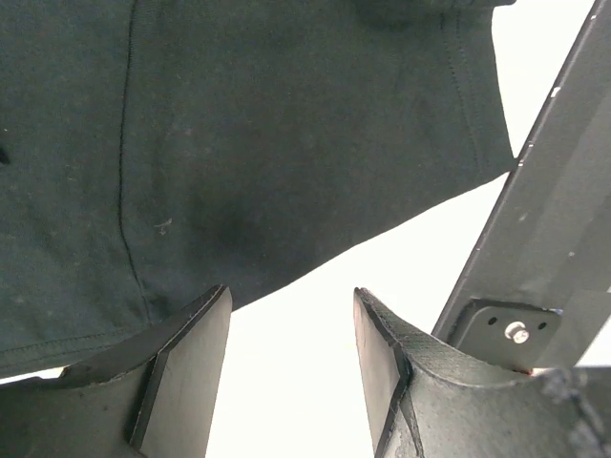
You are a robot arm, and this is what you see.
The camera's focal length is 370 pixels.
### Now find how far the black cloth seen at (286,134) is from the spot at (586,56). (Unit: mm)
143 mm

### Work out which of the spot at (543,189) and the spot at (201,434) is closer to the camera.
the spot at (201,434)

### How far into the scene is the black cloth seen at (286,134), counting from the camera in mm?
159 mm

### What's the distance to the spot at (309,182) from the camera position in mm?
171 mm

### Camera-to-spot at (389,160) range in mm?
174 mm

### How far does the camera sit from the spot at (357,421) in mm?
256 mm

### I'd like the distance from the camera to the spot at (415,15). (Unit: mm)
148 mm

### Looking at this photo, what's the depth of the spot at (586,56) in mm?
169 mm

